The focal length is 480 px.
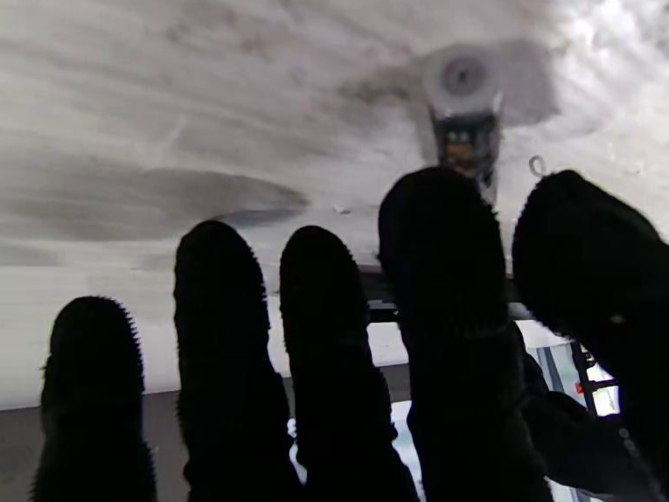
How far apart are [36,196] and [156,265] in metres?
0.043

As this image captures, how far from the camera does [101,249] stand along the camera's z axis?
0.112m

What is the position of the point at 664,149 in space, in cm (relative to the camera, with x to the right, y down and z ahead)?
(7.3, -2.3, 9.9)

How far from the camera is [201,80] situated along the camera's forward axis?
64 mm

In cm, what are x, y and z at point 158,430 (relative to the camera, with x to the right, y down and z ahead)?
(-17.7, 18.3, 49.8)

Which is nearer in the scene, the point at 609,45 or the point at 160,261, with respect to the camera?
the point at 609,45

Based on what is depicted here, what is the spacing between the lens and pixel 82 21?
0.053 meters

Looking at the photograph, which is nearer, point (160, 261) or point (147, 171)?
point (147, 171)

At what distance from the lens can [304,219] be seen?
11.0 centimetres

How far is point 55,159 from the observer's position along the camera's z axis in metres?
0.076

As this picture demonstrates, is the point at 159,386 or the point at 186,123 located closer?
the point at 186,123

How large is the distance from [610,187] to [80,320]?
5.16 inches

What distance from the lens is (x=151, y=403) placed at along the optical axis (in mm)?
501

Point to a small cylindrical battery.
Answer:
(463, 120)

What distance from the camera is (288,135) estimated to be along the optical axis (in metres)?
0.077

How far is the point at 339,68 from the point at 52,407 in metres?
0.094

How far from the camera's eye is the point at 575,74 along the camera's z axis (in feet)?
0.231

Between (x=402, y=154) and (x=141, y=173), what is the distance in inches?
1.77
